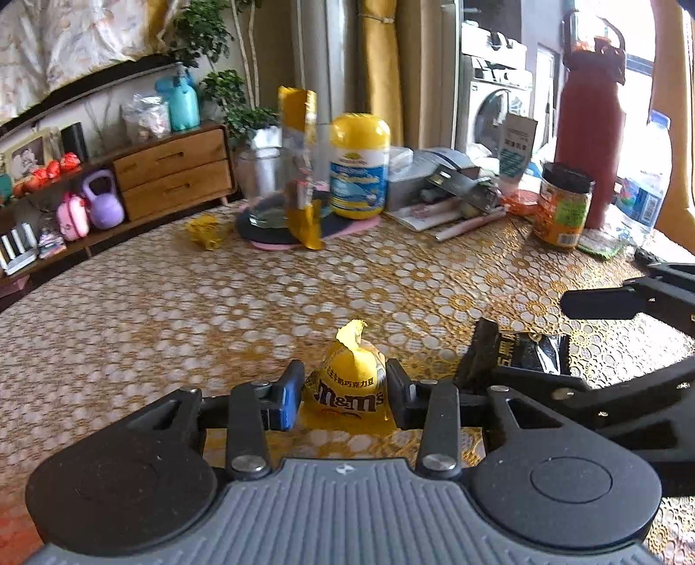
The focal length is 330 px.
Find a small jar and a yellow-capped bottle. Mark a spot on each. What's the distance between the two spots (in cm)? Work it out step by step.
Small jar: pixel (565, 189), depth ≈ 25.8 cm
Yellow-capped bottle: pixel (360, 138), depth ≈ 28.7 cm
Difference in the image plane ≈ 20.9 cm
Depth difference = 28.7 - 25.8 = 2.9 cm
Total distance = sqrt(difference in the image plane^2 + depth difference^2) = sqrt(20.9^2 + 2.9^2) = 21.1 cm
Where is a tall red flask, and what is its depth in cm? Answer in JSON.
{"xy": [592, 116], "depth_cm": 26.5}
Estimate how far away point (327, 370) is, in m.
0.130
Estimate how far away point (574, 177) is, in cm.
25.5
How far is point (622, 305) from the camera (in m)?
0.120
